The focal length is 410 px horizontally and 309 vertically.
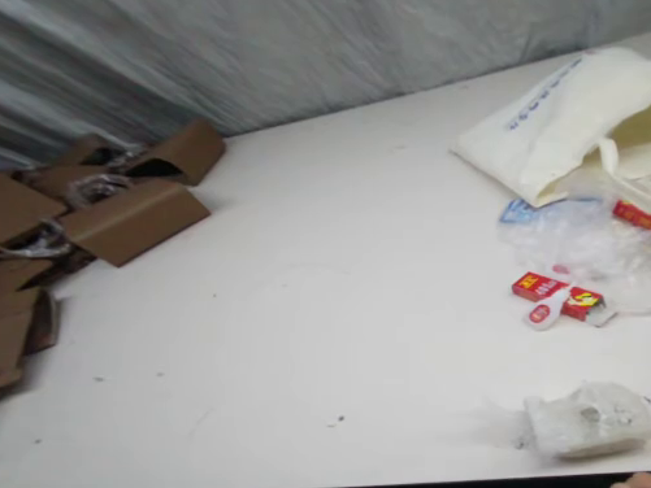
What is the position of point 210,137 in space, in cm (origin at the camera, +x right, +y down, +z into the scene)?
(-26.5, -34.7, 134.3)

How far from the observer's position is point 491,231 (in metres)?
0.59

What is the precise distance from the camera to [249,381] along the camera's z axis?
1.808ft

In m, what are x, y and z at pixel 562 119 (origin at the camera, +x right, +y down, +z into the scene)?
(0.349, -0.249, 0.603)

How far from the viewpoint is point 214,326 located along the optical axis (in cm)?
68.9

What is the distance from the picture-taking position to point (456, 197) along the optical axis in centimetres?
71.9

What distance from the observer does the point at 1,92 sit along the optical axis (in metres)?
1.53

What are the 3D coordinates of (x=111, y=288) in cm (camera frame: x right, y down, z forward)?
(-38.1, 12.6, 93.5)

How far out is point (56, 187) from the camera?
134.6 centimetres

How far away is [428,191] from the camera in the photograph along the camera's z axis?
774 mm

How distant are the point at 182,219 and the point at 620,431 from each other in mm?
949

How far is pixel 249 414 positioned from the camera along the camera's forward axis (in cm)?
49.8

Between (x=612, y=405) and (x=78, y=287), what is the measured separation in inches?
39.52

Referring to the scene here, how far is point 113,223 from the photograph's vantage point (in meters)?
0.97
